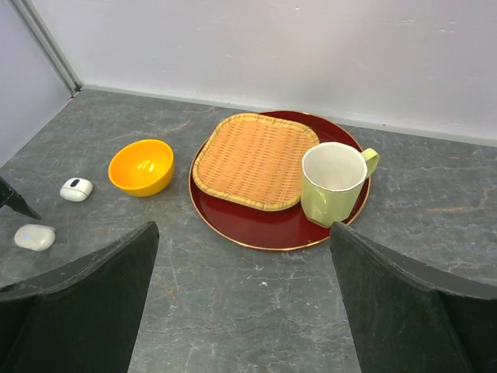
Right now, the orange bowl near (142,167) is 0.441 meters from the gripper tips.
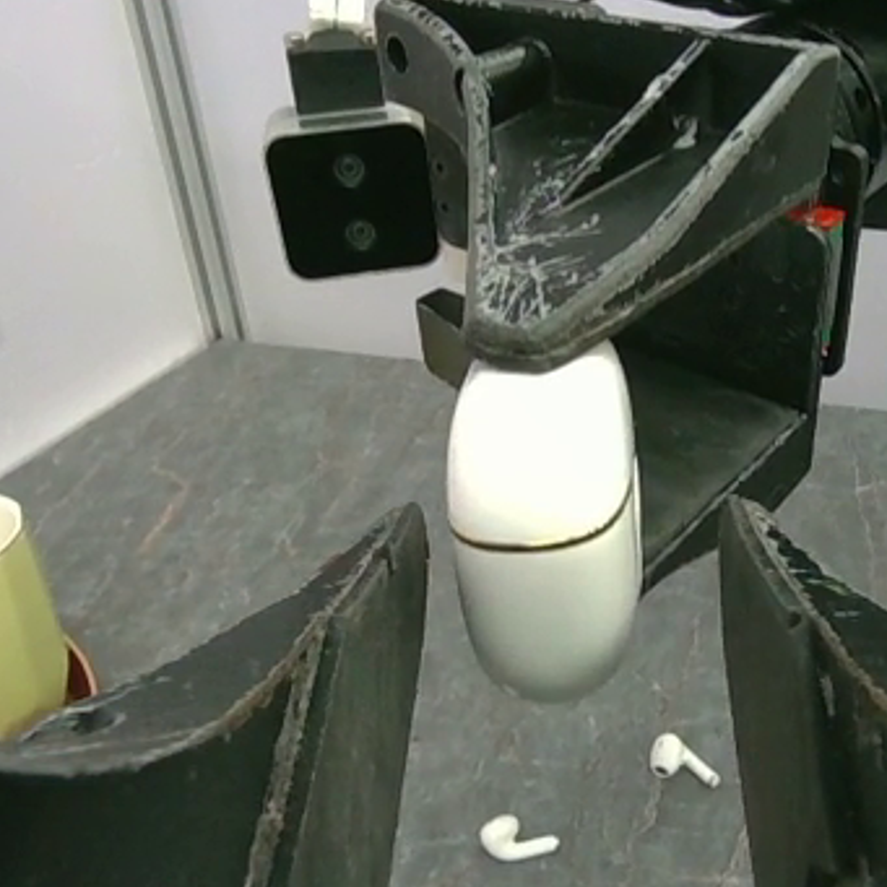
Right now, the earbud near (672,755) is 0.329 meters from the gripper tips.
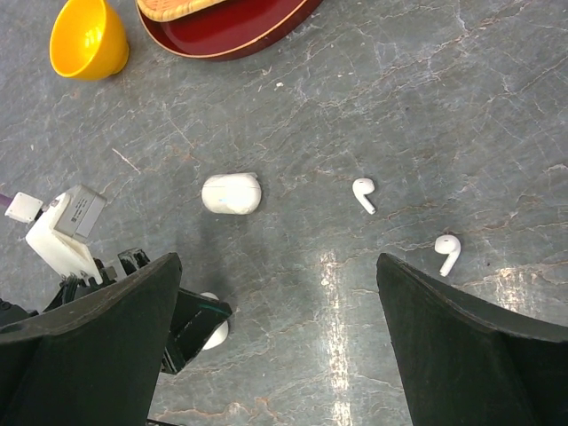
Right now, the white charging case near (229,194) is 0.204 meters from the gripper tips.
